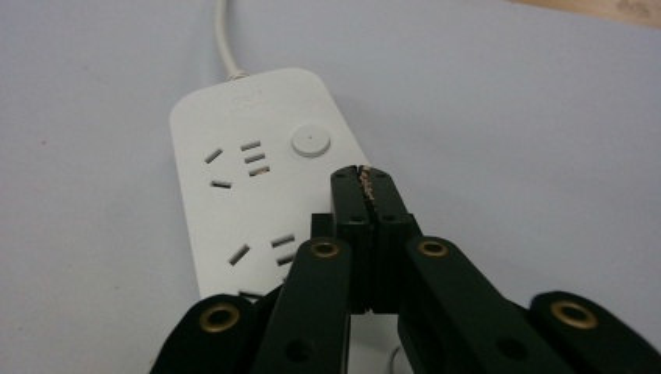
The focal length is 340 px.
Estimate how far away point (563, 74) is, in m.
0.204
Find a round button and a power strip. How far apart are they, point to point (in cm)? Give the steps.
Round button: at (309, 141), depth ≈ 12.9 cm
Power strip: at (242, 187), depth ≈ 11.9 cm
Offset across the image ≈ 2.9 cm
Depth offset = 12.9 - 11.9 = 1.0 cm
Distance = √(offset across the image² + depth offset²) = √(2.9² + 1.0²) = 3.1 cm
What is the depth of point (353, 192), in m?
0.091
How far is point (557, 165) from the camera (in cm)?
16.3
